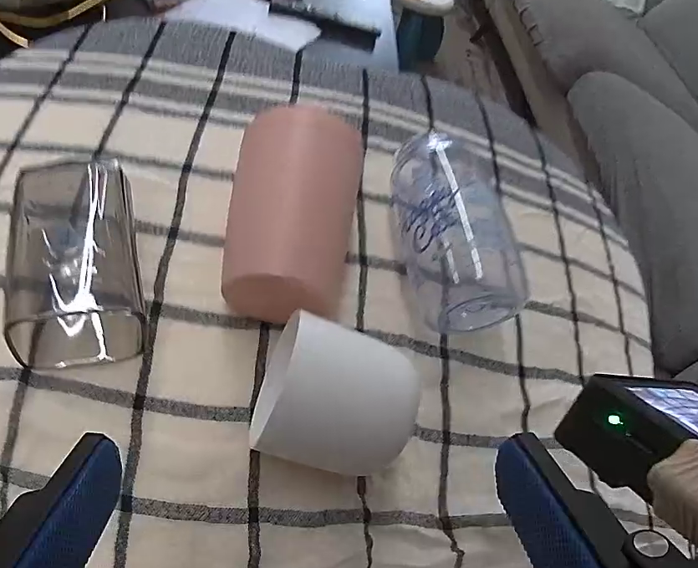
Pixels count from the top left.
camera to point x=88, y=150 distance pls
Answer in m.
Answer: about 0.299 metres
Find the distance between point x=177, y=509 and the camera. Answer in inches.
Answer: about 8.4 inches
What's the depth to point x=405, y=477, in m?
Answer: about 0.263 metres
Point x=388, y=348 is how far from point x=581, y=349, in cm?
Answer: about 20.4 centimetres
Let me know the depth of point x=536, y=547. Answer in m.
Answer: about 0.087 metres
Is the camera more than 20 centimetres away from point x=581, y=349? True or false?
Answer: true
